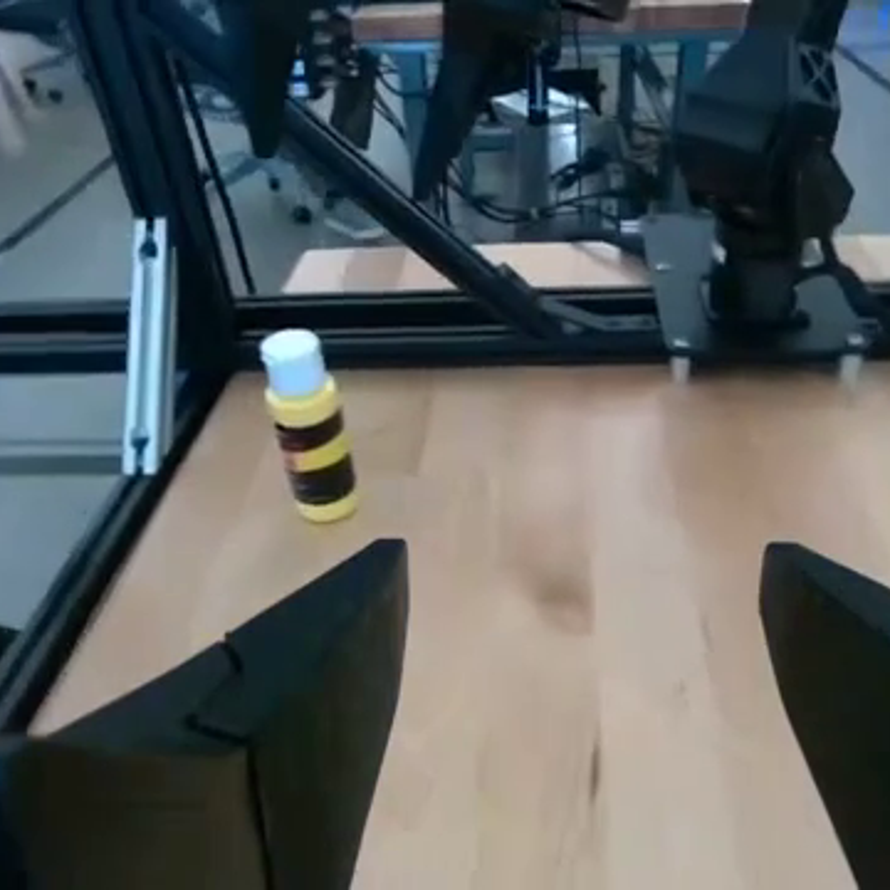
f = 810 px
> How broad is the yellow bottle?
About 0.032 m.
